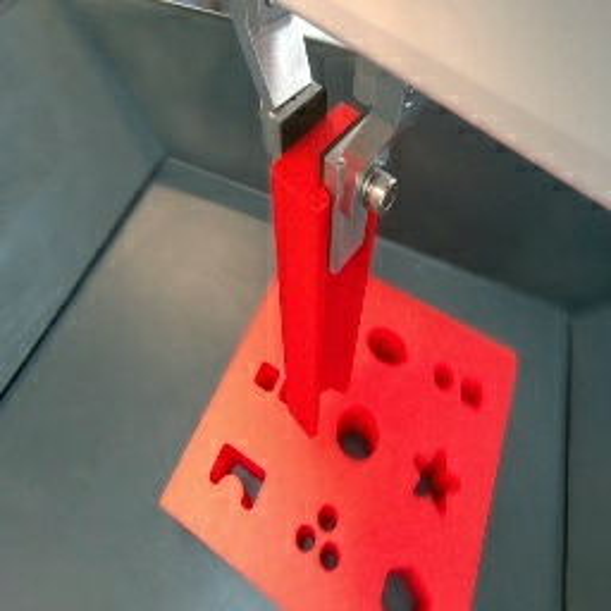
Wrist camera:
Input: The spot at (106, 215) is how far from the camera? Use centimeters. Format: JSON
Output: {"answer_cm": 46.7}
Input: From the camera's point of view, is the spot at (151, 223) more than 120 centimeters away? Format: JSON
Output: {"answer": false}
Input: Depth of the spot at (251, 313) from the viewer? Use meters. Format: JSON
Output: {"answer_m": 0.420}
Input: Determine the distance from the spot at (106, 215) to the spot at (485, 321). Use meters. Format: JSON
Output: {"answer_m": 0.463}
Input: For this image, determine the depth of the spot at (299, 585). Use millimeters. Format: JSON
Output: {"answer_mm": 266}
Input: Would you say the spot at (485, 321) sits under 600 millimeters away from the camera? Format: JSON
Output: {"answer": true}
